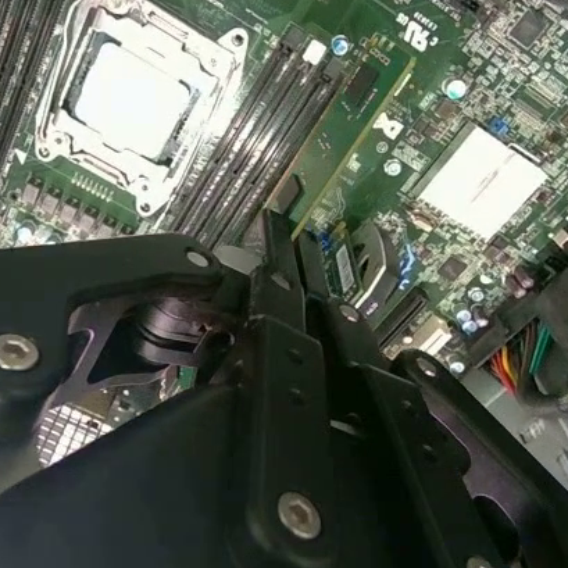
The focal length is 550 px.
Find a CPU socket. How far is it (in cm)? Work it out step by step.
Position in the image: (140, 90)
Endpoints: (63, 46), (217, 131)
Apparent size = √((217 − 63)² + (131 − 46)²) = 176 px
Physical size ≈ 7.7 cm
Depth = focal length × physical size / apparent size = 550 × 7.7 / 176 = 24.1 cm
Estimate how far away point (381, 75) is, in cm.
24.3
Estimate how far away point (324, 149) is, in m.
0.262
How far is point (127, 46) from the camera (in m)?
0.237
